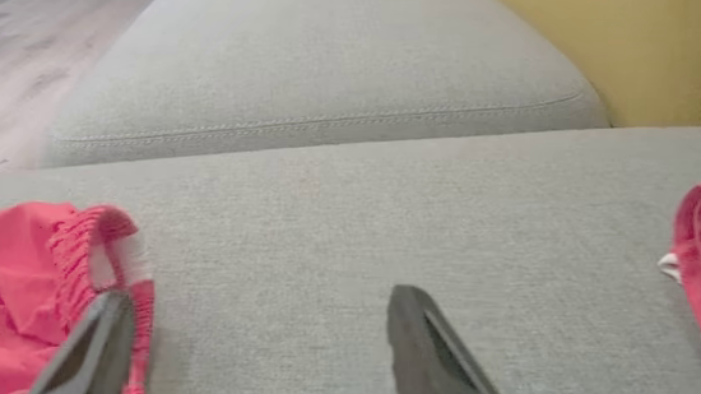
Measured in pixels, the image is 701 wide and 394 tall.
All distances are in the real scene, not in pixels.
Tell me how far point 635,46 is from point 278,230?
448 millimetres

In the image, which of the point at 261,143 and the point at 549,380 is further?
the point at 261,143

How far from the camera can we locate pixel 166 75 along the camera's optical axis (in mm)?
627

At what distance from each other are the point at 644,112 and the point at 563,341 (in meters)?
0.434

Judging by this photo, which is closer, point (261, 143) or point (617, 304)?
point (617, 304)

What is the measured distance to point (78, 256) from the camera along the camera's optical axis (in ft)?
0.659

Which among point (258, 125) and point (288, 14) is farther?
point (288, 14)

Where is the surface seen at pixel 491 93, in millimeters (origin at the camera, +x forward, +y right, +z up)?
(594, 122, 90)

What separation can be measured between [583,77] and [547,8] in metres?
0.201

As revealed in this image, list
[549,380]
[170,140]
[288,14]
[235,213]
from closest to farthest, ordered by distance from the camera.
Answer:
[549,380]
[235,213]
[170,140]
[288,14]

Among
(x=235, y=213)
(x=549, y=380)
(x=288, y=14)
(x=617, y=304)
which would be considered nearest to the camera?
(x=549, y=380)

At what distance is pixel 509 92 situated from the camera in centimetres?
59.5

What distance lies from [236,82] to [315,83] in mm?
78

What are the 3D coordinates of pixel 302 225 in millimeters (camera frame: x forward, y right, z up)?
(307, -23, -14)

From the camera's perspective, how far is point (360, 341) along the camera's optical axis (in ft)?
0.760

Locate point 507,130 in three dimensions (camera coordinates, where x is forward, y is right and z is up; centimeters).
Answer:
(58.6, 13.5, 5.6)

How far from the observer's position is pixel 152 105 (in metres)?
0.588

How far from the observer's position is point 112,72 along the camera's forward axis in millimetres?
675

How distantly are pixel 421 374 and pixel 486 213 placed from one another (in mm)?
238

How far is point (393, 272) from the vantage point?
0.888ft

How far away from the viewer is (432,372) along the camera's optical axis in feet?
0.285

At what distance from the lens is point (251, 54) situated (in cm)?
65.6

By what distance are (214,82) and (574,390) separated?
48.3cm
